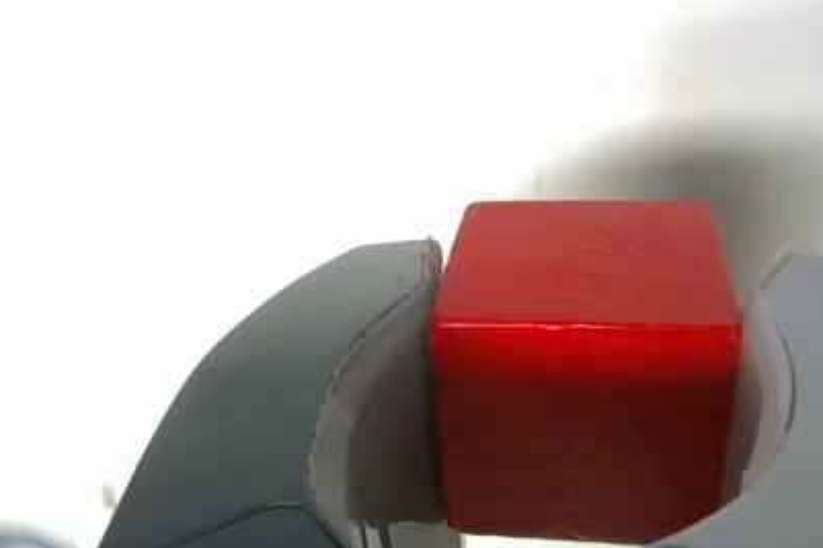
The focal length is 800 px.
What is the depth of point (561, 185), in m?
0.25
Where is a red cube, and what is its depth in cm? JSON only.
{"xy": [590, 366], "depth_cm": 10.3}
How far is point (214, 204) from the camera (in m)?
0.28
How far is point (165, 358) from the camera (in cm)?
31.9
